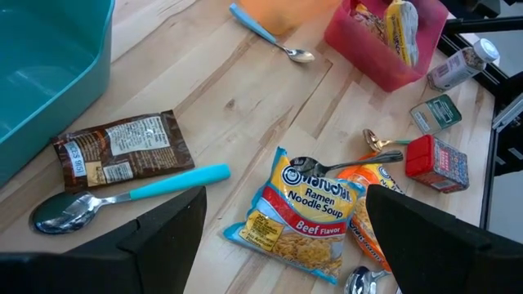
**Question:** If a sideways scanning beam hits the blue-handled spoon at <130, 196> after the beef ramen packet at <306, 213>, is it travelling toward the left or right?
a. left
b. right
**Answer:** a

**Question:** Knock the brown sachet at <122, 147> into the beef ramen packet at <306, 213>: which way does the beef ramen packet at <306, 213> go on camera, right or left?
a. right
b. left
**Answer:** a

**Question:** If this photo were mirrored horizontally, on which side of the gripper would the blue-handled spoon at <130, 196> appear, left or right?
a. left
b. right
**Answer:** b

